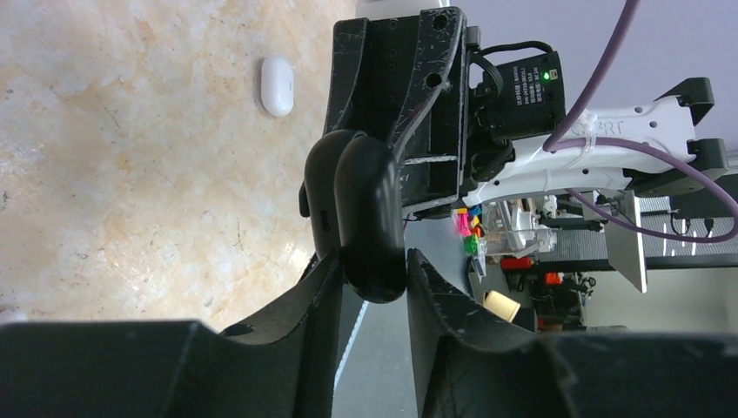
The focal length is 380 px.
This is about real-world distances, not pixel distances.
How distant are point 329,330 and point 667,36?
75.4 cm

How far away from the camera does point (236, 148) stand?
1.226ft

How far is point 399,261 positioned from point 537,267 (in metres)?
5.74

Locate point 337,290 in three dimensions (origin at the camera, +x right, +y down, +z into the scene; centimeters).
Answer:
(-1.3, 2.7, 12.4)

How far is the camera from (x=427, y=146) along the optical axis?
0.689 ft

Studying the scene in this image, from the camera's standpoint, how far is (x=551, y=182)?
0.46 meters

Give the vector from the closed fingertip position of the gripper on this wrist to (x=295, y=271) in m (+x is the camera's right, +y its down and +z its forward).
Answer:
(-0.091, 0.052, 0.280)

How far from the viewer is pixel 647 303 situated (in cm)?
473.8

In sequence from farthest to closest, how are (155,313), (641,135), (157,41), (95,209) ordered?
1. (641,135)
2. (157,41)
3. (155,313)
4. (95,209)

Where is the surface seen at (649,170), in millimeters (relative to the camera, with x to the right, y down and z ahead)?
(283, -40, 383)

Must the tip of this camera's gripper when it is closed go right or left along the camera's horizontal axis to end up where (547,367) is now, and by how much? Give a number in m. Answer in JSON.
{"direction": "right", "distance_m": 0.017}

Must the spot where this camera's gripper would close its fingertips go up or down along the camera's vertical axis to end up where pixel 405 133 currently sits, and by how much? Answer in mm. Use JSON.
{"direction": "up", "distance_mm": 54}

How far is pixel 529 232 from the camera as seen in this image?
1.10 m

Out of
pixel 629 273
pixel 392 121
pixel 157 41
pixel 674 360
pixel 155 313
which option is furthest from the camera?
pixel 629 273

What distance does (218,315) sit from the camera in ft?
1.10

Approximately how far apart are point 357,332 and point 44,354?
0.51 meters

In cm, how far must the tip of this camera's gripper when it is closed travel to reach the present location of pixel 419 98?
8.3

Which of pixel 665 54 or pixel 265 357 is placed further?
pixel 665 54

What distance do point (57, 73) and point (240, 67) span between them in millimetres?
169

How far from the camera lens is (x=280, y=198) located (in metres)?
0.42

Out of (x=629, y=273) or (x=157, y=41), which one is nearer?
(x=157, y=41)

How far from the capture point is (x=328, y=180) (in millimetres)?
146

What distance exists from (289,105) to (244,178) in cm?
9.9

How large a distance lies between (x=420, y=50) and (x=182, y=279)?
0.26 meters

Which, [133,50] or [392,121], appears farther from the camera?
[133,50]

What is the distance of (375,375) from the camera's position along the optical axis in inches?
21.31

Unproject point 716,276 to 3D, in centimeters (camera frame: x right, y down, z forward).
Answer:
(423.2, 83.5, 460.8)
